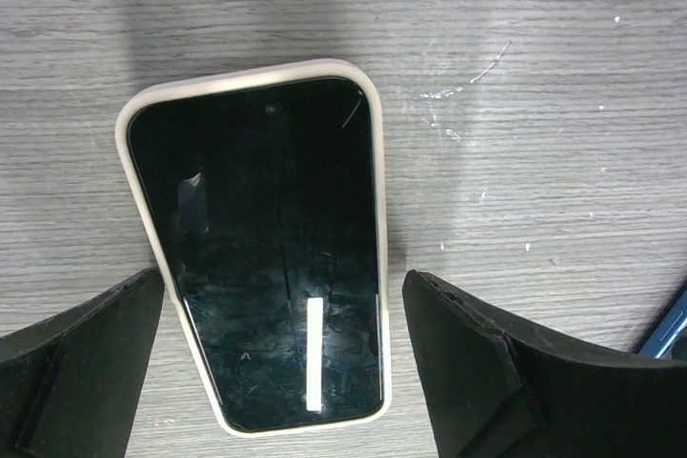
Prompt: Tell me how wide the cream case at (261, 240) is. Report lengths in centimeters. Answer in JSON.
Response: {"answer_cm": 7.7}

Prompt: What's the camera depth reading for the cream case at (261, 240)? Report lengths in centimeters. Answer in JSON.
Response: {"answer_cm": 13.6}

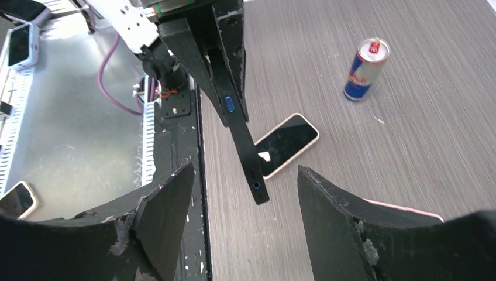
Prompt: Tell me how wide the energy drink can at (365, 67) is. Report lengths in centimeters. Answer in JSON.
Response: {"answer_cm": 5.4}

Prompt: What's the camera depth reading for the energy drink can at (365, 67)? Report lengths in centimeters. Answer in JSON.
Response: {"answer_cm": 43.9}

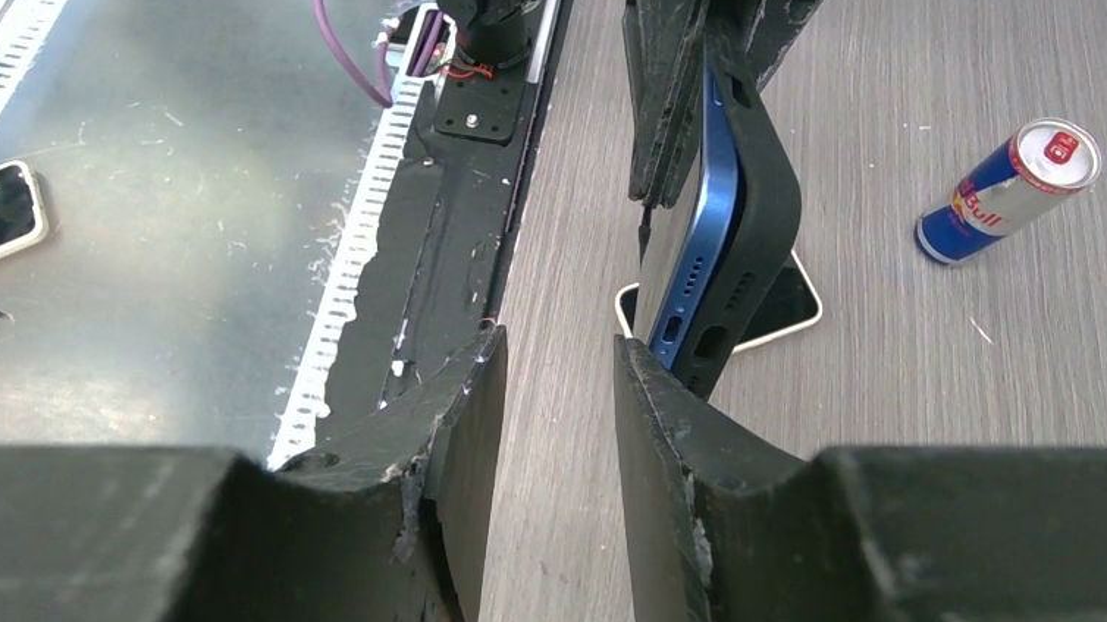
Prompt: Tell me how wide the Red Bull can at (1009, 191) is. Report lengths in centimeters. Answer in JSON.
Response: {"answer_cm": 5.4}

Prompt: What's the camera depth reading for the case at (761, 209)? Report lengths in centimeters. Answer in JSON.
Response: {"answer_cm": 12.5}

